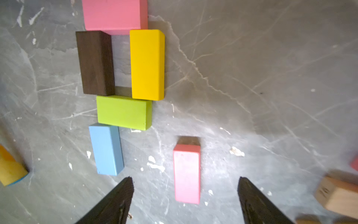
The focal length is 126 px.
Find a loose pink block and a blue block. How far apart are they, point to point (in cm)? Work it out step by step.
Loose pink block: at (187, 174), depth ≈ 13.7 cm
Blue block: at (106, 149), depth ≈ 15.1 cm
Difference across the image ≈ 9.9 cm
Depth difference = 15.1 − 13.7 = 1.4 cm
Distance = √(difference across the image² + depth difference²) = √(9.9² + 1.4²) = 10.0 cm
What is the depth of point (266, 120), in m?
0.125
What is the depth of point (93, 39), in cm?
12.4
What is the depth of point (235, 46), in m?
0.117
